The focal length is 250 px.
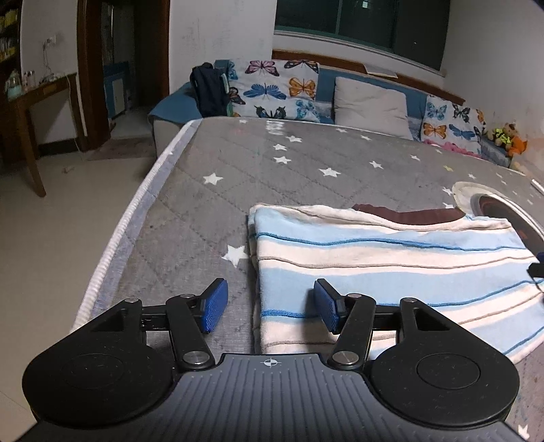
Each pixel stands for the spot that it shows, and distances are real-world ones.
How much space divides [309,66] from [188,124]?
4.506 ft

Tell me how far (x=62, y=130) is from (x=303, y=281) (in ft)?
8.570

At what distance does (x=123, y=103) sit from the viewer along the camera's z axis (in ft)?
8.355

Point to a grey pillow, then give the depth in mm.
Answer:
[371, 105], 1545 mm

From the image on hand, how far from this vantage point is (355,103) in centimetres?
155.1

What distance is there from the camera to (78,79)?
1.409m

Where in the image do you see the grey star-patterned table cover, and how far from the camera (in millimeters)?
[272, 170], 325 millimeters

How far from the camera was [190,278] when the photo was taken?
0.185 meters

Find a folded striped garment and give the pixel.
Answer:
[391,269]

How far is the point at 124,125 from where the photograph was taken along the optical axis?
2.317 m

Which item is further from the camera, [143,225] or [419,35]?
[419,35]

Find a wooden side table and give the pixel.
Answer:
[24,102]

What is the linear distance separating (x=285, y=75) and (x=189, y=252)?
5.209ft

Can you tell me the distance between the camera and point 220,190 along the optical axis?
11.04 inches

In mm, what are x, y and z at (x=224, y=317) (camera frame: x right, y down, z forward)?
(-32, 63, 164)

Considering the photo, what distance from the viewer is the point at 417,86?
176.9cm

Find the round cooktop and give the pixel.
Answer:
[500,211]

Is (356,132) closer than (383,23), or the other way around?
(356,132)

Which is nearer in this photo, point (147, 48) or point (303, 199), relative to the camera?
point (303, 199)

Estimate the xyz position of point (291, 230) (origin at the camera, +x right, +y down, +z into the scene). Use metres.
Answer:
(0.016, 0.005, 0.196)

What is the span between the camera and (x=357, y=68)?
169.7 centimetres

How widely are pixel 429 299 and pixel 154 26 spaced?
362.4 cm
